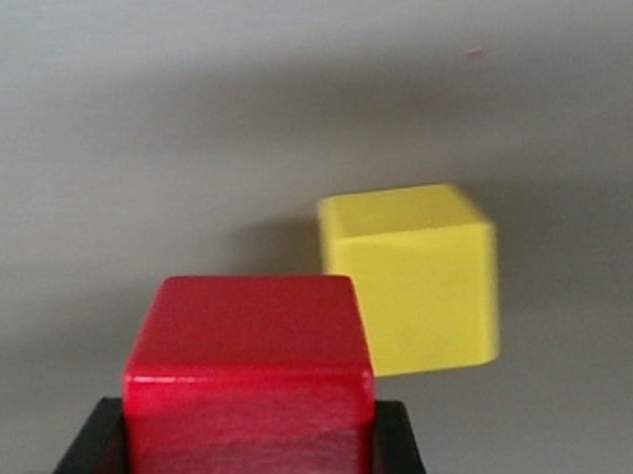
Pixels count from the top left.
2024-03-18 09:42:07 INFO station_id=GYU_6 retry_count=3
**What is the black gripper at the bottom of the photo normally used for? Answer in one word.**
Grasping

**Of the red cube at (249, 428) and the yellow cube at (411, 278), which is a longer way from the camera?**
the yellow cube

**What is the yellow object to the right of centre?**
A yellow cube

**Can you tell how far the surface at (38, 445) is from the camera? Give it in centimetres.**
29.2 cm

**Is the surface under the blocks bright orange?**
No, it's grey.

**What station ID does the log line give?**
GYU_6

